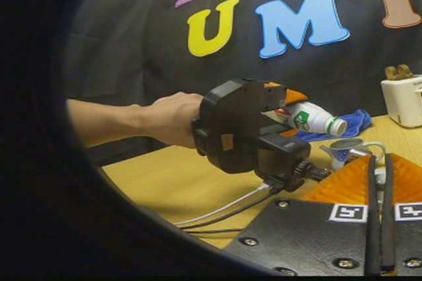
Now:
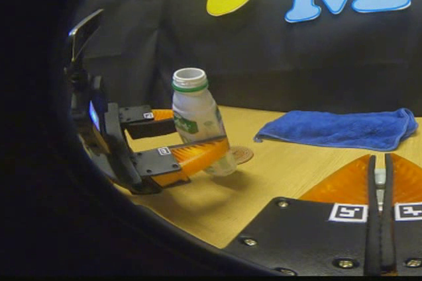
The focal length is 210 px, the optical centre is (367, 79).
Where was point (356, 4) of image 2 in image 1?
[311, 39]
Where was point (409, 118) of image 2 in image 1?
[364, 115]
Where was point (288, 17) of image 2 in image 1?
[262, 54]
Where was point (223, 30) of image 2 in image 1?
[207, 67]
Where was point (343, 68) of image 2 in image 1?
[309, 87]
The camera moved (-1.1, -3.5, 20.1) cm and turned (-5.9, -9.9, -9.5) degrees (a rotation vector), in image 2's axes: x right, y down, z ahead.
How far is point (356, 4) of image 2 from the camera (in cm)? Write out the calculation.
In image 1: (311, 39)
Lens distortion: too large to triangulate
Estimated depth ≈ 55.0 cm
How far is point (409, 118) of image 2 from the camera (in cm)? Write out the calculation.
In image 1: (364, 115)
Lens distortion: too large to triangulate
Estimated depth ≈ 48.5 cm
